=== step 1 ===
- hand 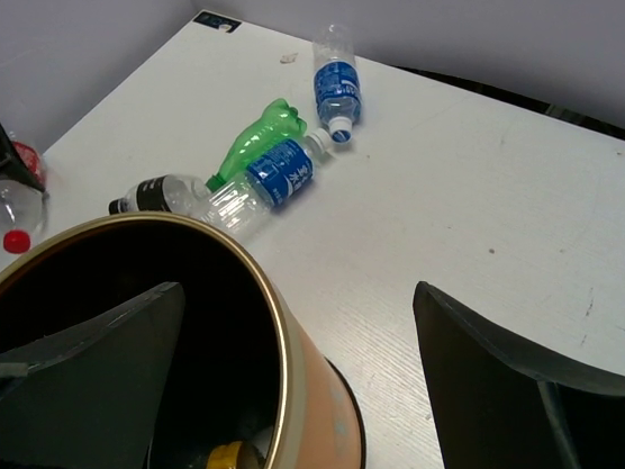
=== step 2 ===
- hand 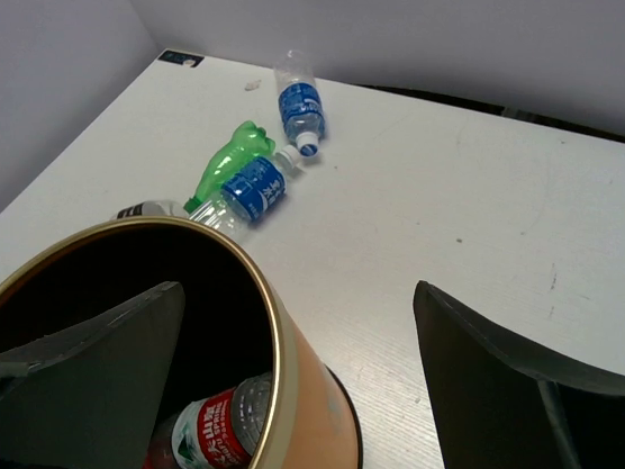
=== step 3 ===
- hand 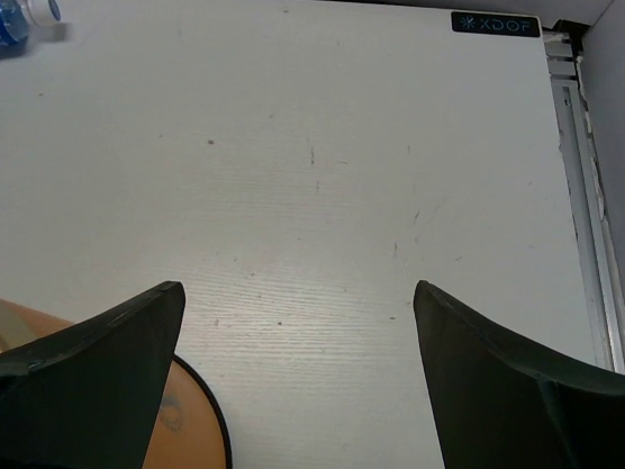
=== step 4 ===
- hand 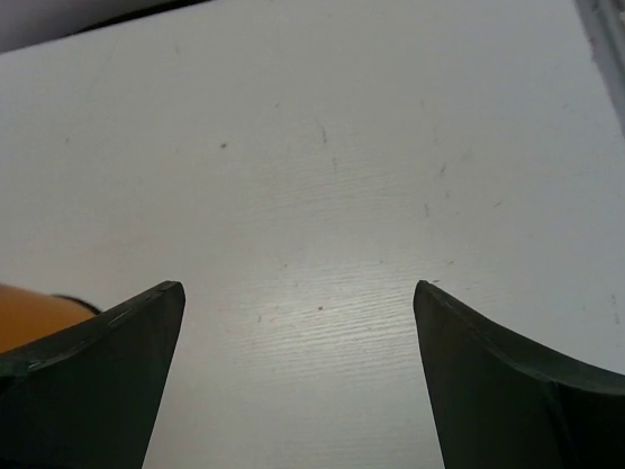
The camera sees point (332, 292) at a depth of 41 cm.
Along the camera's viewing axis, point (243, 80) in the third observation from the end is 81 cm out.
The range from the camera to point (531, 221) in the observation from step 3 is 45 cm.
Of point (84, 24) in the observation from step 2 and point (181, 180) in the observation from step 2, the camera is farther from point (84, 24) in the observation from step 2.
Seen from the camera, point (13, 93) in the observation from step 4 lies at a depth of 59 cm.
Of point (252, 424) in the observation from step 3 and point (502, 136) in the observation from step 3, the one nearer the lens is point (252, 424) in the observation from step 3.
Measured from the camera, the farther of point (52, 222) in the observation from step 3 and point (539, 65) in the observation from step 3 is point (539, 65) in the observation from step 3.
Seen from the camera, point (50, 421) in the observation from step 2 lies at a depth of 7 cm.
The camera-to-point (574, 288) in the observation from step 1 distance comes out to 45 cm.
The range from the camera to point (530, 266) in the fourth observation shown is 38 cm.
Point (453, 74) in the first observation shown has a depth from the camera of 66 cm.
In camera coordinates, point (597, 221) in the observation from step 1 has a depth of 49 cm.
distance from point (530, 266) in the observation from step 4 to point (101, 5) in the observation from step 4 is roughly 62 cm
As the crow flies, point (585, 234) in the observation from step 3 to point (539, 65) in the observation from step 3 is 21 cm.
